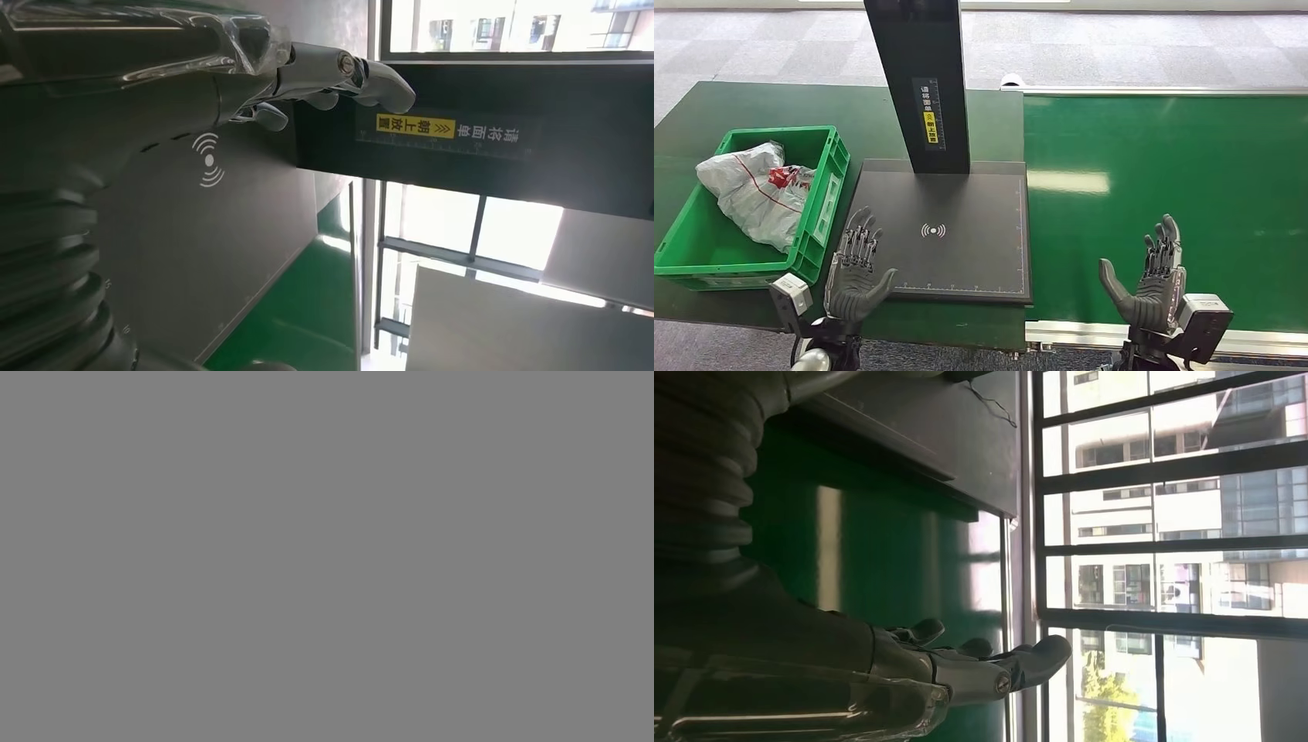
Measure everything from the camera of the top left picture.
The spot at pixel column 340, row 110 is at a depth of 0.486 m.
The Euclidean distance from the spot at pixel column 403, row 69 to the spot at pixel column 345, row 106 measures 0.096 m.
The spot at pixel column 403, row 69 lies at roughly 0.427 m from the camera.
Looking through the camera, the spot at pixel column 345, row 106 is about 0.480 m away.
